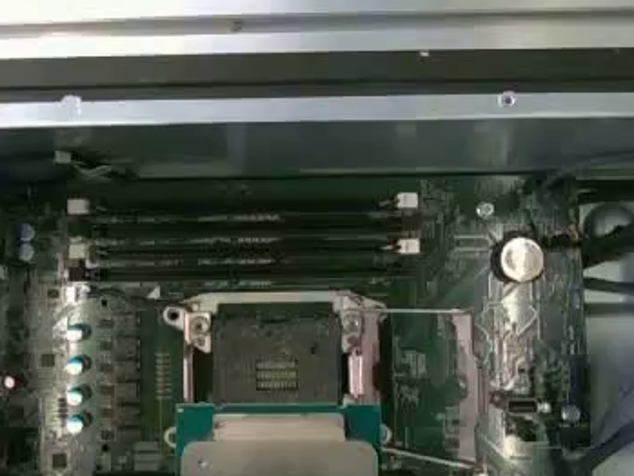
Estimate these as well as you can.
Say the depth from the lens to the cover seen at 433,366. Roughly 33.9 cm
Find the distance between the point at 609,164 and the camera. Roughly 34.3 cm
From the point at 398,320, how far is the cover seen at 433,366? Roughly 2.6 cm
